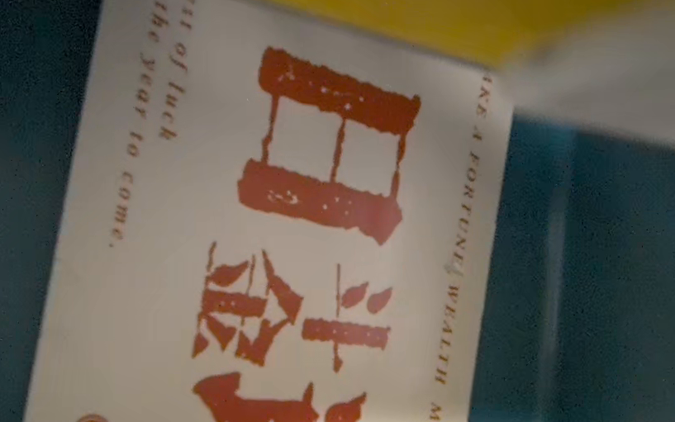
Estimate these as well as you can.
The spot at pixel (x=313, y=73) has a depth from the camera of 4.4 inches.
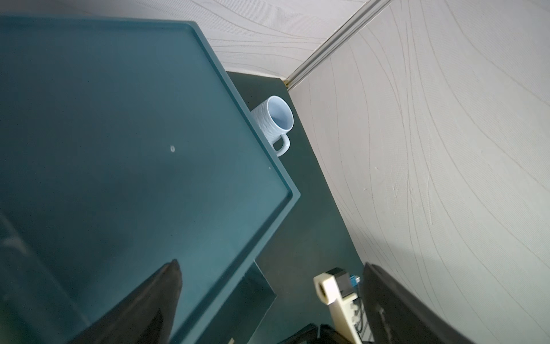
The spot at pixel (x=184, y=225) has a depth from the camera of 5.3 inches.
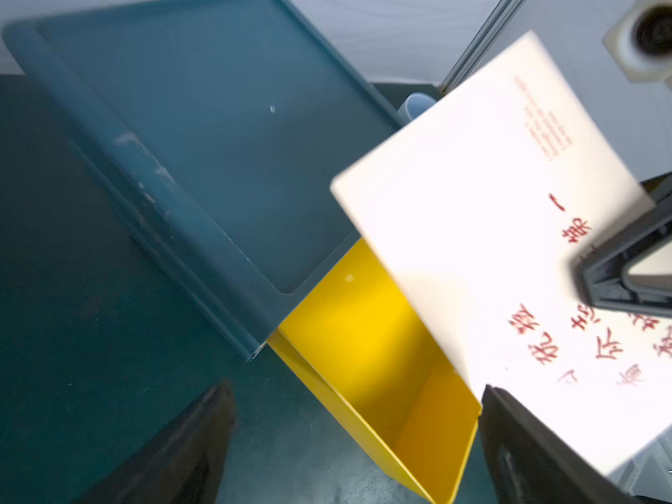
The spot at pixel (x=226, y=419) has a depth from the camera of 3.8 inches.
